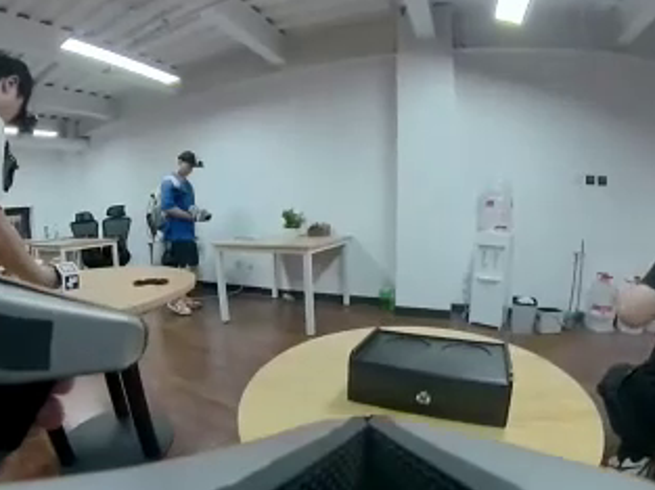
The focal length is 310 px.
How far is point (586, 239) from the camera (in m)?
2.51
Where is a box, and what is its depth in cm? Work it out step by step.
Pixel: (396, 371)
Endpoints: (348, 368), (512, 385)
Span in pixels = √((512 − 348)² + (385 − 368)²) = 165 px
Physical span ≈ 23.2 cm
Distance = focal length × physical span / span in pixels = 310 × 23.2 / 165 = 43.6 cm
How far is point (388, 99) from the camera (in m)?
2.91
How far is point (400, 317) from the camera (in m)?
2.94
